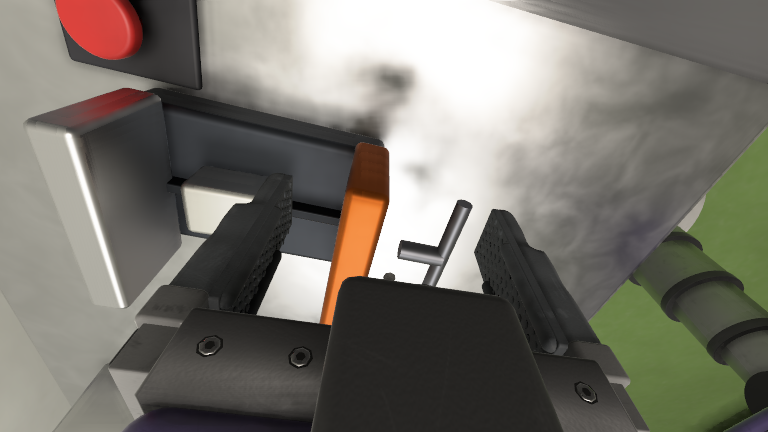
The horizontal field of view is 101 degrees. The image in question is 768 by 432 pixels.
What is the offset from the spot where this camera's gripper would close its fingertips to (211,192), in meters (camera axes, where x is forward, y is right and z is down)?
(0.101, -0.142, -0.019)

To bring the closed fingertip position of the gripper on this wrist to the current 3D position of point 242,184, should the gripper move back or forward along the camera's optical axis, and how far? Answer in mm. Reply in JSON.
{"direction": "forward", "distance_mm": 114}

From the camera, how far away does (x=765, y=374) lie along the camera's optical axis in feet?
1.660

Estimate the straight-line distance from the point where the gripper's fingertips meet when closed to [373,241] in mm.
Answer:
68

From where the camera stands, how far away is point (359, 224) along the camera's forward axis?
215mm

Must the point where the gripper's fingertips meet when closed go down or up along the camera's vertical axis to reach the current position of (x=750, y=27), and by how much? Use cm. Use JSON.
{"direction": "up", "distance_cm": 5.7}

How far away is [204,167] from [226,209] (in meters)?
0.049

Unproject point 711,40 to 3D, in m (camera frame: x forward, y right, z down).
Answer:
(0.140, 0.143, -0.077)

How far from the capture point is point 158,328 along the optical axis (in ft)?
0.246

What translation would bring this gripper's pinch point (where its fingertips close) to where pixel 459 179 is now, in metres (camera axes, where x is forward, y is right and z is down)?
(0.187, 0.079, -0.039)

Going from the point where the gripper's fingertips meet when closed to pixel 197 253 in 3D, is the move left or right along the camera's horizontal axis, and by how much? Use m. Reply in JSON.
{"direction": "left", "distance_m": 0.059}

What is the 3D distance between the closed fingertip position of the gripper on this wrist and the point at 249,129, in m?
0.180

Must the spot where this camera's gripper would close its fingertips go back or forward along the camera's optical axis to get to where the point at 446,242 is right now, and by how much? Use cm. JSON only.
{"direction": "forward", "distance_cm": 12.4}

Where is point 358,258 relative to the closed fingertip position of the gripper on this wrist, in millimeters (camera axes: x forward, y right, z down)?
(73, -21, 31)

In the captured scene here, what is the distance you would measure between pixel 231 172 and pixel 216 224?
0.156 ft

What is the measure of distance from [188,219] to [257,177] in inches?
2.62

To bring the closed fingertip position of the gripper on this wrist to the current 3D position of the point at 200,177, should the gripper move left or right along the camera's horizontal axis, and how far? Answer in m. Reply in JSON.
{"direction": "left", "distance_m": 0.156}

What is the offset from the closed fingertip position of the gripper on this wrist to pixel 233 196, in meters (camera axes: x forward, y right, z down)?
(0.102, -0.125, -0.016)

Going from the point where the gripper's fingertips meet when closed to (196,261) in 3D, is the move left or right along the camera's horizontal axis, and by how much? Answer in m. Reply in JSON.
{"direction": "left", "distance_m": 0.057}

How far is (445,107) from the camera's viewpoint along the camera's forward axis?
0.996 feet
